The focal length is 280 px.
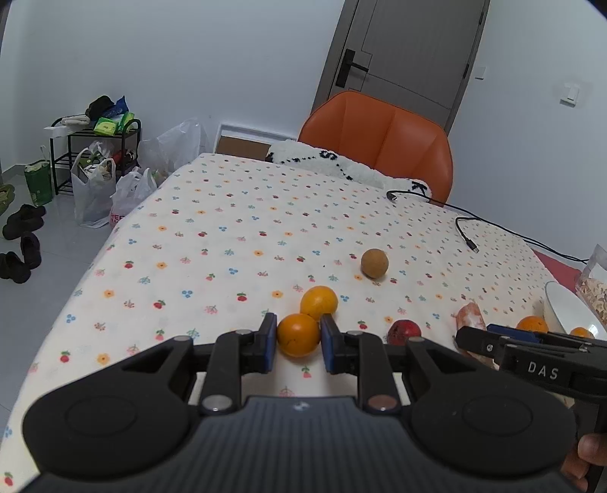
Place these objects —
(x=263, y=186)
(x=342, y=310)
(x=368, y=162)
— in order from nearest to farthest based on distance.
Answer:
(x=342, y=310), (x=263, y=186), (x=368, y=162)

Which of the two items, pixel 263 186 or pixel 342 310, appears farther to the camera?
pixel 263 186

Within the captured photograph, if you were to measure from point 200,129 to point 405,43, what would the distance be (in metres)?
1.270

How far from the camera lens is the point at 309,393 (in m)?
0.144

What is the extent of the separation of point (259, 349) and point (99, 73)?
77.88 inches

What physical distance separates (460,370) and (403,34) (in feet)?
5.872

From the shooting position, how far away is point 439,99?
55.69 inches

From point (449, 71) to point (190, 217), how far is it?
6.009 ft

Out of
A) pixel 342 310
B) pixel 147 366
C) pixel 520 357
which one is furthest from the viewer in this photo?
pixel 342 310

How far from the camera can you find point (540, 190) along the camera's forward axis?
85.8 centimetres

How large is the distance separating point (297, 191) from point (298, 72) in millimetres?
1334

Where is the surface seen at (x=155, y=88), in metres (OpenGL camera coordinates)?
(-0.847, 0.961, -1.282)

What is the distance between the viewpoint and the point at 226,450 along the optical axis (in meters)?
0.044

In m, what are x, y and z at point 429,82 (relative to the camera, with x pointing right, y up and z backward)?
(0.781, 1.039, -1.354)

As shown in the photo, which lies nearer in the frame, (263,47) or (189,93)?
(263,47)

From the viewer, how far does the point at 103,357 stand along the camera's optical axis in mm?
121

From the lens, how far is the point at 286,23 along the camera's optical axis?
115.1 cm

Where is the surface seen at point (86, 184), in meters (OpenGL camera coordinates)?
(-1.092, 0.355, -1.102)

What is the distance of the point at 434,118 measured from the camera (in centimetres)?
149.6

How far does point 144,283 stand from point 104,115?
5.363 feet

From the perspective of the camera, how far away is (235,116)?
145.4cm

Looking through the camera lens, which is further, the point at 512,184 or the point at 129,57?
the point at 129,57

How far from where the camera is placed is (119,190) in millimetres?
1118
